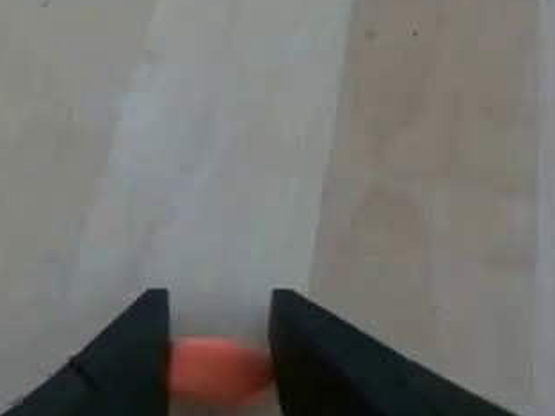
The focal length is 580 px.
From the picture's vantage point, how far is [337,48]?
0.137 m

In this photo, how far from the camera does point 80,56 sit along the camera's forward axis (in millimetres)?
120

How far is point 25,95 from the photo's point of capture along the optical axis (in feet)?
0.373

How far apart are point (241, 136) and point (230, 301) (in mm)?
36

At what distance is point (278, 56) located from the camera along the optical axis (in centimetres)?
13.2

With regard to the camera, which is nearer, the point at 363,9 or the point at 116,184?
the point at 116,184

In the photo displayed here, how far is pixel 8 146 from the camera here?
109 millimetres

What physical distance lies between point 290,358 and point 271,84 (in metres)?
0.063

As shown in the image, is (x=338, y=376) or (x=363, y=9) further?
(x=363, y=9)

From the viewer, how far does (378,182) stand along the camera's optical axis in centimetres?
12.7

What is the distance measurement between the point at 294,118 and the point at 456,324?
0.053 m

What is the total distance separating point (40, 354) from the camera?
0.097 m

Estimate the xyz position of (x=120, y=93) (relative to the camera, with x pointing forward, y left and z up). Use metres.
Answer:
(0.119, 0.033, 0.024)

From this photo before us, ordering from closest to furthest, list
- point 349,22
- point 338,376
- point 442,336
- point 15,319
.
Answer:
point 338,376, point 15,319, point 442,336, point 349,22

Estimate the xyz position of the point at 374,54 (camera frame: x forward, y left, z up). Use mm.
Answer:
(139, -21, 35)

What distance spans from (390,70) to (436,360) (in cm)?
6.4

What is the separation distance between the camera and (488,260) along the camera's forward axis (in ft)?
0.415

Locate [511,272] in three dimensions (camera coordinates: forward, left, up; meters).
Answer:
(0.127, -0.046, -0.013)

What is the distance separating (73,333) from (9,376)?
0.013 metres

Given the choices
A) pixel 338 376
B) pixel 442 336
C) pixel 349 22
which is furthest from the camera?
pixel 349 22

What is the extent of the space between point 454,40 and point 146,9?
73mm

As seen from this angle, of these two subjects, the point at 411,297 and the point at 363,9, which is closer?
the point at 411,297

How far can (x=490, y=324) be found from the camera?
12.1cm
